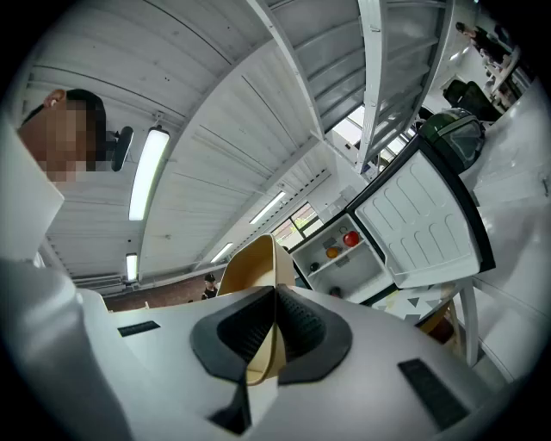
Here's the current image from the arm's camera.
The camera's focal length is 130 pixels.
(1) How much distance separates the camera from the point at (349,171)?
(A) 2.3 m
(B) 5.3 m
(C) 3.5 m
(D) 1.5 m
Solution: C
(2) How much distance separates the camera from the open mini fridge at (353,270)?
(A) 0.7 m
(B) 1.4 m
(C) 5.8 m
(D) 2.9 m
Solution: A
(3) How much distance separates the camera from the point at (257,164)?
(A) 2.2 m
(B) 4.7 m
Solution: A
